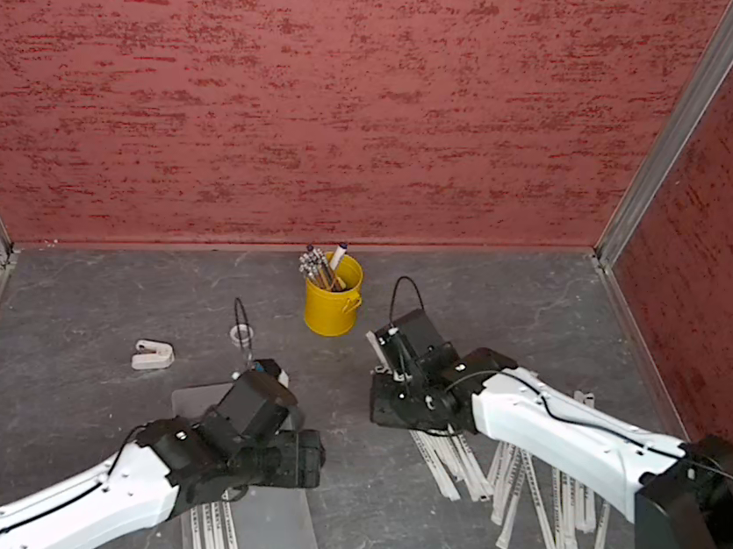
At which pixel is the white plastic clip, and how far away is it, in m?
(149, 353), 1.057 m
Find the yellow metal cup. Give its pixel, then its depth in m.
(329, 311), 1.053 m
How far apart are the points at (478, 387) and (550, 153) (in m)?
0.659
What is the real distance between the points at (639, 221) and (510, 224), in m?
0.225
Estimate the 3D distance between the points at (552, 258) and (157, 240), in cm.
77.0
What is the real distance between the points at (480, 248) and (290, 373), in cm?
48.6
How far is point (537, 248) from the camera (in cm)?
127.0
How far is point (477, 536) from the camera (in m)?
0.889
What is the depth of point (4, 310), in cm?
114.1
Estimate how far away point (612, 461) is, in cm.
50.5
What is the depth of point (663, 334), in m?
1.110
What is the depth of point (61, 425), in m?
0.989
